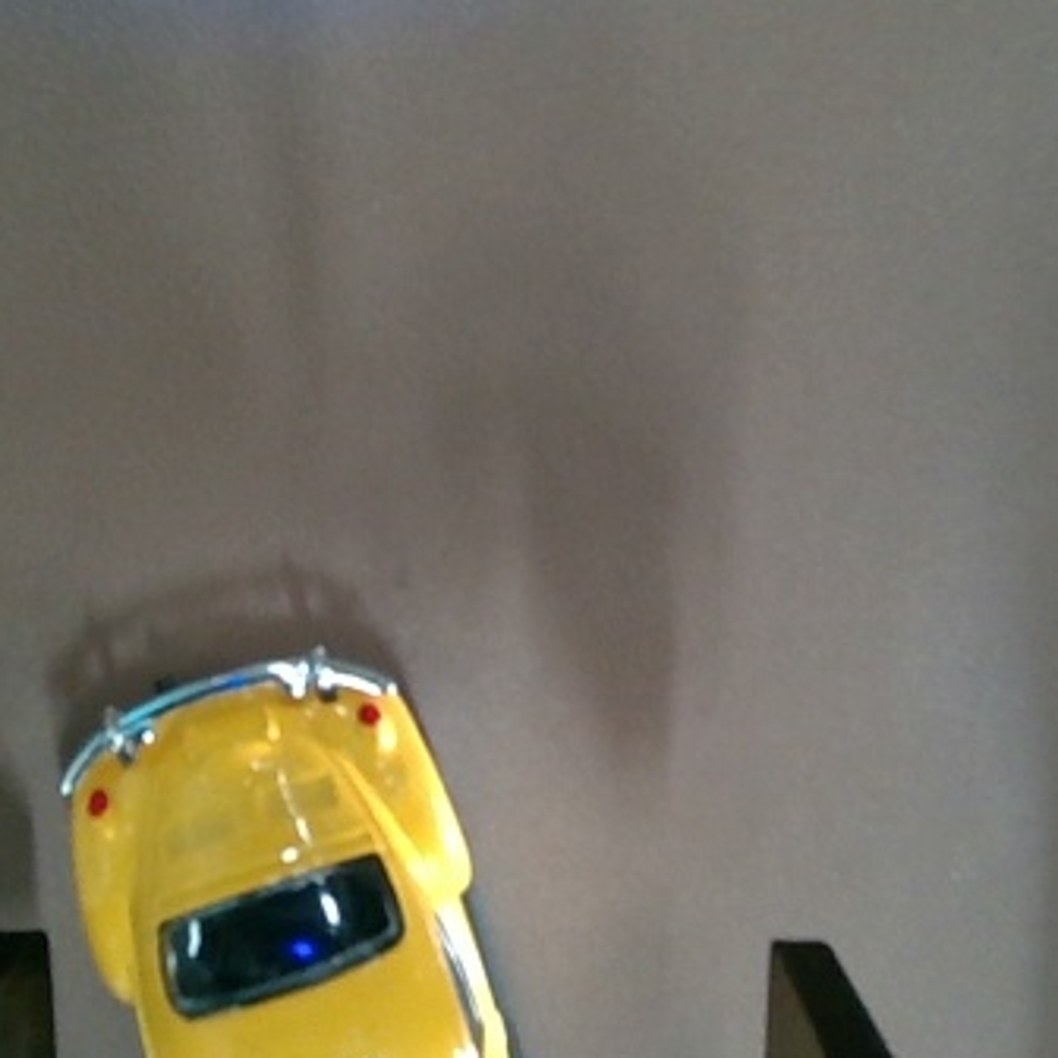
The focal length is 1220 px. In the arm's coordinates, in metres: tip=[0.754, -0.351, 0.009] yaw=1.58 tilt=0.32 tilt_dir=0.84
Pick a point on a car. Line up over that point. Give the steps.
Car: pixel (313, 1012)
Spot straight below the gripper: (422, 968)
Error right in the picture ≈ -0.016 m
Error up in the picture ≈ 0.018 m (as if seen from straight overhead; perspective puts the point's pixel below the landing spot)
Picture right, in the arm's axes = (cos(yaw), sin(yaw)) = (cos(1.58), sin(1.58)) = (-0.009, 1.000)
Picture up, in the arm's axes = (-sin(yaw), cos(yaw)) = (-1.000, -0.009)
Move = error right × picture right + error up × picture up = -0.016 × (-0.009, 1.000) + 0.018 × (-1.000, -0.009) = (-0.018, -0.016) m
Target = tip + move = (0.754, -0.351) + (-0.018, -0.016) = (0.736, -0.367) m
Length of the move = √((-0.018)² + (-0.016)²) = 0.024 m
Lined up before the move (within 0.02 m)? 0.024 ≥ 0.02, so no
